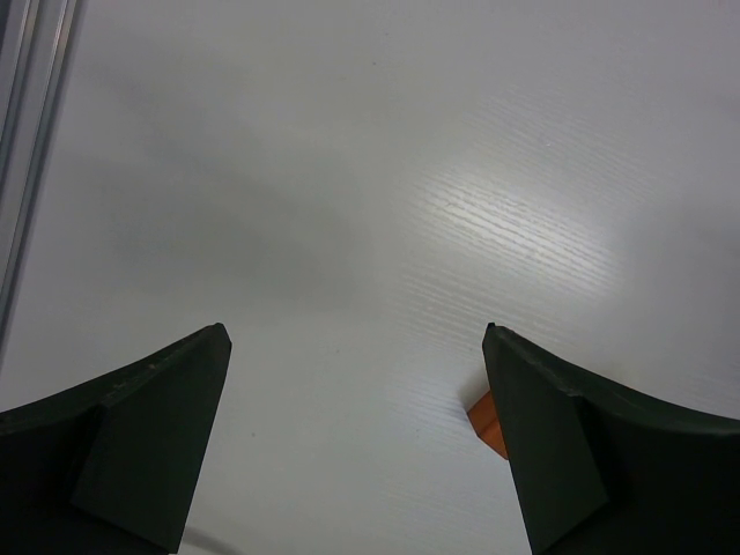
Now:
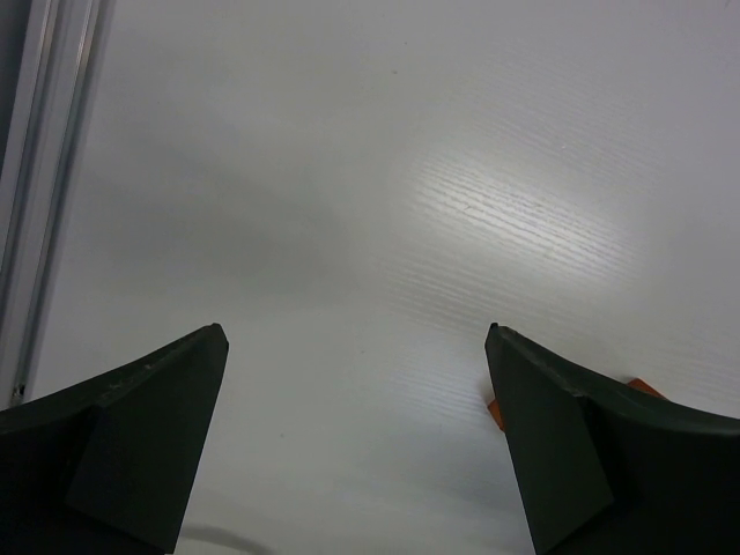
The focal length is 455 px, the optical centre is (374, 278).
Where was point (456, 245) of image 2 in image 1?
[435, 243]
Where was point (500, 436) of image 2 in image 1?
[478, 444]
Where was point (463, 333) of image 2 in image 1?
[441, 335]
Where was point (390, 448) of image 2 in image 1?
[364, 452]
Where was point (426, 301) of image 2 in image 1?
[403, 300]
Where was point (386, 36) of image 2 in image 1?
[365, 26]
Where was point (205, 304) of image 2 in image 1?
[175, 296]
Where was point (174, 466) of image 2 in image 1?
on the gripper
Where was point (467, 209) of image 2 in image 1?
[447, 206]
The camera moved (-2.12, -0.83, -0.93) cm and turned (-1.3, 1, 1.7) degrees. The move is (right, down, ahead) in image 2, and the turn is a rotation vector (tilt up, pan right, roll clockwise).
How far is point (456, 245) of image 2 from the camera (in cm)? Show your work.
In image 1: (435, 243)
Lens distortion: small
Corrected for the turn = (435, 243) rotated by (1.3, -1, -1.7) degrees = (426, 231)
Shift in x = 426 − 456 = -30 px
Pixels from centre = 426 − 374 = 52 px
Depth = (focal length × move right − pixels from centre × move ahead) / shift = (455 × (-2.12) − 52 × (-0.93)) / (-30) = (-964.6 − (-48.36)) / (-30) = -916.24 / (-30) = 30.5 cm
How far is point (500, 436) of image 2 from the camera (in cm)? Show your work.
In image 1: (478, 444)
Lens distortion: small
Corrected for the turn = (478, 444) rotated by (1.3, -1, -1.7) degrees = (474, 429)
Shift in x = 474 − 500 = -26 px
Pixels from centre = 474 − 374 = 100 px
Depth = (focal length × move right − pixels from centre × move ahead) / shift = (455 × (-2.12) − 100 × (-0.93)) / (-26) = (-964.6 − (-93)) / (-26) = -871.6 / (-26) = 33.5 cm
